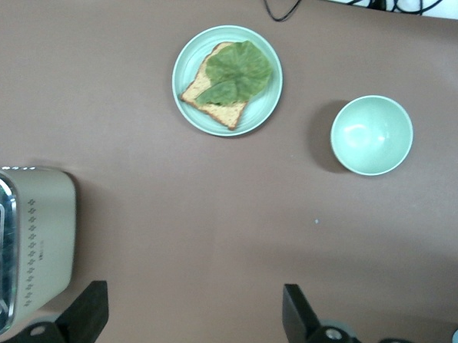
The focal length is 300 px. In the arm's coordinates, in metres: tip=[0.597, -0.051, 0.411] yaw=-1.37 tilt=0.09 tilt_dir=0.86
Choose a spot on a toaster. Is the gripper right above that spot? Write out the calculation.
Toaster: pixel (20, 207)
Where the gripper would land: (221, 216)
Gap right in the image: about -0.287 m
Gap up in the image: about 0.036 m
Image right, in the arm's axes = (cos(yaw), sin(yaw)) = (cos(-1.37), sin(-1.37)) = (0.199, -0.980)
Image up, in the arm's axes = (-sin(yaw), cos(yaw)) = (0.980, 0.199)
Move = gap right * image right + gap up * image up = -0.287 * (0.199, -0.980) + 0.036 * (0.980, 0.199) = (-0.022, 0.288) m
Target = tip + move = (0.597, -0.051) + (-0.022, 0.288) = (0.575, 0.237) m
Length of the move = sqrt((-0.022)^2 + 0.288^2) = 0.289 m
Lined up (within 0.02 m)? 0.289 >= 0.02, so no
